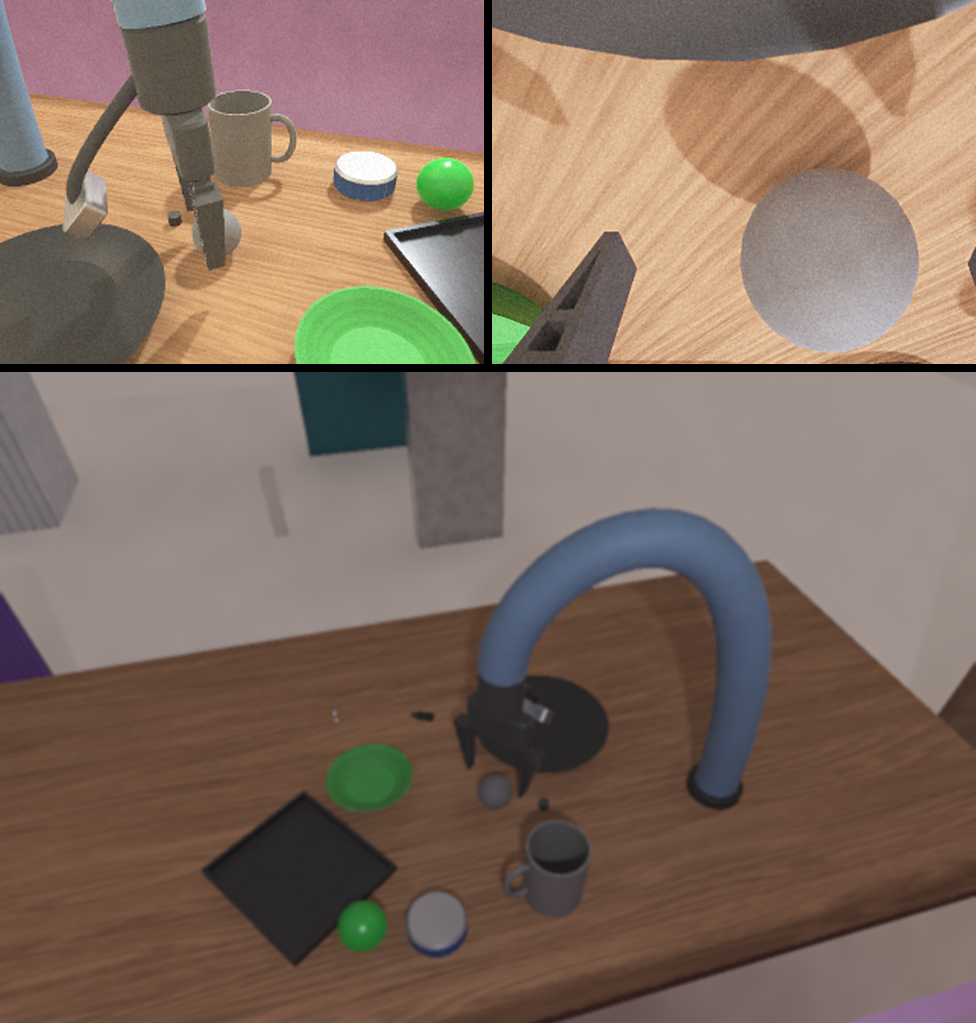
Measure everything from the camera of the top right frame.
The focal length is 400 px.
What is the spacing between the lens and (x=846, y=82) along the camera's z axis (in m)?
0.112

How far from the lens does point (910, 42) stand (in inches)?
3.95

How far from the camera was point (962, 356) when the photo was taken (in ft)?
0.876

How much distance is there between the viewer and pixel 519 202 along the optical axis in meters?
0.170

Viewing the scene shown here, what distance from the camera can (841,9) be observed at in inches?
3.14

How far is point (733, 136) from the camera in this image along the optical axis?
0.133 metres

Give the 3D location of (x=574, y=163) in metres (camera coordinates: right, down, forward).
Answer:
(-0.054, -0.007, 0.150)

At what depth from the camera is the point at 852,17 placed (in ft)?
0.263

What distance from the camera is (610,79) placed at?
0.398 feet

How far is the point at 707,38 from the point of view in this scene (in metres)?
0.088

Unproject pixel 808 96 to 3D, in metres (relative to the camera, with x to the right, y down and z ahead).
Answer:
(0.022, -0.026, 0.118)
